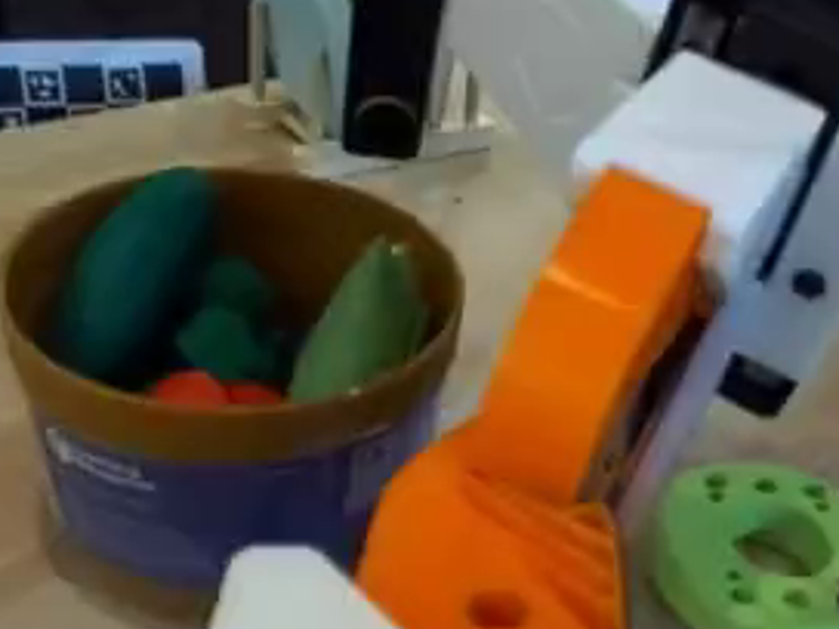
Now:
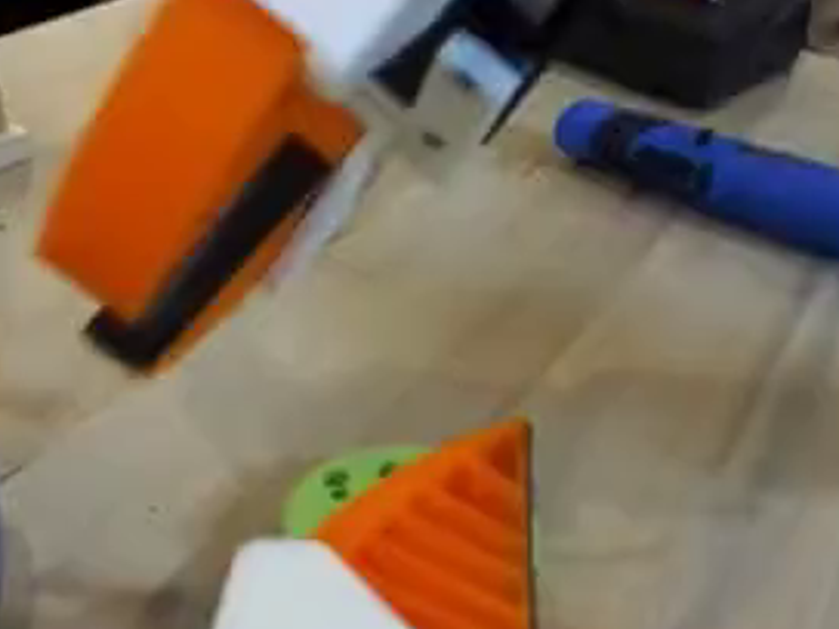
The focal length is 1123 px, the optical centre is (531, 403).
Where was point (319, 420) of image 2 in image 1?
[702, 427]
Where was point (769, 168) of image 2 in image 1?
out of view
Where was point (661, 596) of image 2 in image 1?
out of view
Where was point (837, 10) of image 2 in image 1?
out of view
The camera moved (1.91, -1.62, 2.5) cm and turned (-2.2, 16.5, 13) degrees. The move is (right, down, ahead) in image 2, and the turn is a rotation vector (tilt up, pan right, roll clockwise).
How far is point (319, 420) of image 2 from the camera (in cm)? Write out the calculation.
Match in image 1: (702, 427)
Lens distortion: small
Corrected for the turn = (702, 427) rotated by (2.2, -16.5, -13) degrees = (375, 382)
Shift in x = 375 − 319 = 56 px
Pixels from centre = 375 − 531 = -156 px
Depth = (focal length × move right − pixels from centre × move ahead) / shift = (1123 × 1.91 − (-156) × 2.5) / 56 = (2144.93 − (-390)) / 56 = 2534.93 / 56 = 45.3 cm
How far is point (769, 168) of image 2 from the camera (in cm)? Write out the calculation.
Match in image 1: out of view, so can't triangulate
Estimated depth ≈ 62.0 cm
